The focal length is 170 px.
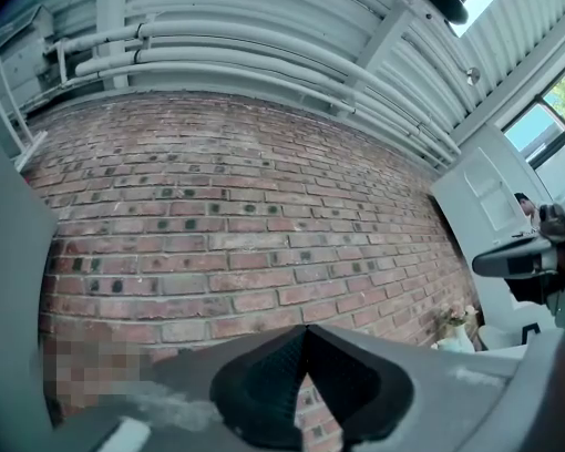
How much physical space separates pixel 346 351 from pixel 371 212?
0.798 metres

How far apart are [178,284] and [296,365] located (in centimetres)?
41.0

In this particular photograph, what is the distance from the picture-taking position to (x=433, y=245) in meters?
0.804

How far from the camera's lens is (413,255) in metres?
0.689

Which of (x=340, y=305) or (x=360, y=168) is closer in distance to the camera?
(x=340, y=305)

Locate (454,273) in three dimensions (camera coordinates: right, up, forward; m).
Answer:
(1.144, -0.297, 0.754)

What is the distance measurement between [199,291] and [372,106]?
5.210 ft

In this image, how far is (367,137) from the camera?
1256 millimetres

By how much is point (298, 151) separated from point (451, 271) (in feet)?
3.974

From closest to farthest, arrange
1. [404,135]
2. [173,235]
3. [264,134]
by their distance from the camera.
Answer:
[173,235], [264,134], [404,135]

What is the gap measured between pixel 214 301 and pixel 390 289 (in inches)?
24.43

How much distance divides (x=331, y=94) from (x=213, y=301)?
1.402m

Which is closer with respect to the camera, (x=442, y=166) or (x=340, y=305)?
(x=340, y=305)

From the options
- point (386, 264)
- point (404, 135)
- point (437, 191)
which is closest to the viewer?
point (386, 264)

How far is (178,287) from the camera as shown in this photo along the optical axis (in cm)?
37.5

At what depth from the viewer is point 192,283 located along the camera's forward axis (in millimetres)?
391

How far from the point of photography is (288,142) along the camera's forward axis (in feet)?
2.687

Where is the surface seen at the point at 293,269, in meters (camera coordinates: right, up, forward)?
(0.031, -0.132, 0.489)

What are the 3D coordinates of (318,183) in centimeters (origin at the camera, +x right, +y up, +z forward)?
(15.6, 19.0, 71.8)

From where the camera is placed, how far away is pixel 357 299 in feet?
1.608

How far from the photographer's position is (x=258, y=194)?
590 millimetres

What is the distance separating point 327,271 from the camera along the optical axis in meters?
0.517

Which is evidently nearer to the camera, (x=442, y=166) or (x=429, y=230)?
(x=429, y=230)
